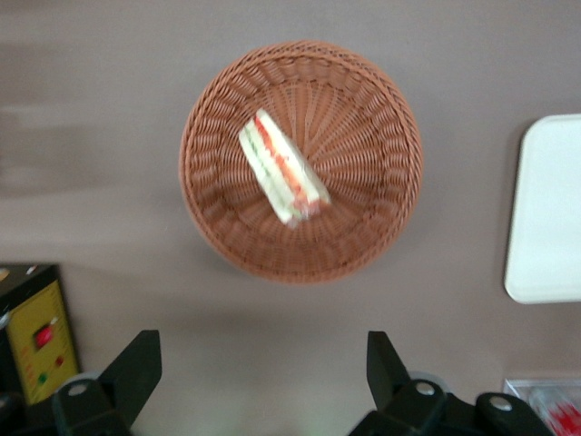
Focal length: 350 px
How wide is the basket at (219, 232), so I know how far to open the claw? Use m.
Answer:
0.291 m
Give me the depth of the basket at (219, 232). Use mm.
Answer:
459 mm
